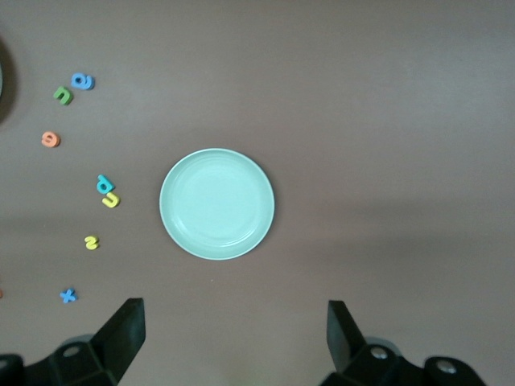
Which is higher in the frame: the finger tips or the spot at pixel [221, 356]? The finger tips
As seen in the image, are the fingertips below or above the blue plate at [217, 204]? Below
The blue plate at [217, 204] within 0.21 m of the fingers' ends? No
